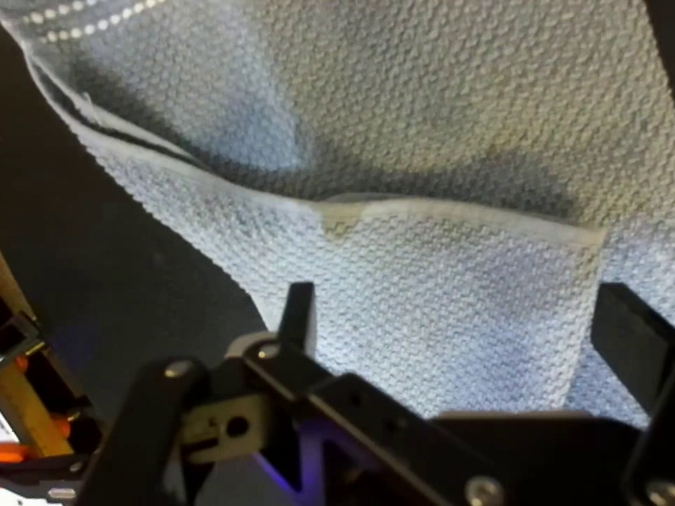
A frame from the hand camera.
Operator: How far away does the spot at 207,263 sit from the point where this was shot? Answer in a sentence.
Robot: It's 254 mm away.
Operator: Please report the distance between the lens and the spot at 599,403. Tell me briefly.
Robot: Somewhere near 218 mm.
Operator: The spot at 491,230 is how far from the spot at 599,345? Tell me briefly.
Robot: Somewhere around 61 mm.
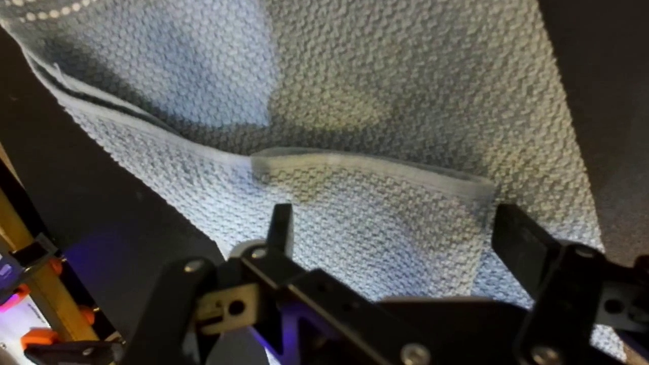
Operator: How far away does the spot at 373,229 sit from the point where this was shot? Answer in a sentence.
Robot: It's 176 mm away.
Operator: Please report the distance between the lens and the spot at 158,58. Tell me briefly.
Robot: Somewhere near 179 mm.
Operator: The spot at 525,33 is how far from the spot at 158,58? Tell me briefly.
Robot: Somewhere around 162 mm.
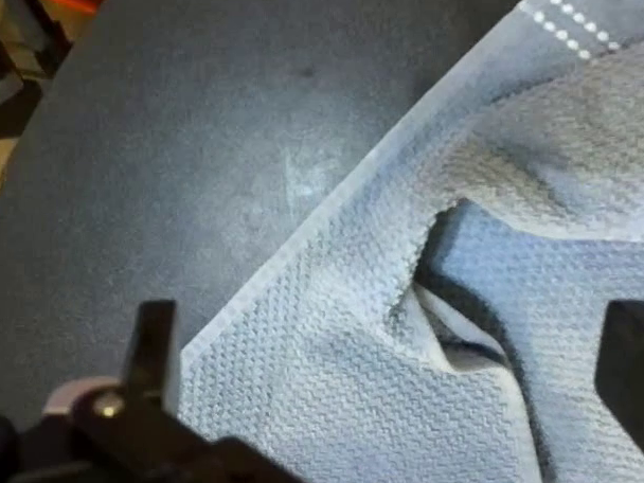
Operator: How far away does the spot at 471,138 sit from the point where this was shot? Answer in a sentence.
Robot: It's 297 mm away.
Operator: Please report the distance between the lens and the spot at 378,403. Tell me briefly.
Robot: Somewhere near 343 mm.
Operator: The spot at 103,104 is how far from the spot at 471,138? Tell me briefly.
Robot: Somewhere around 165 mm.
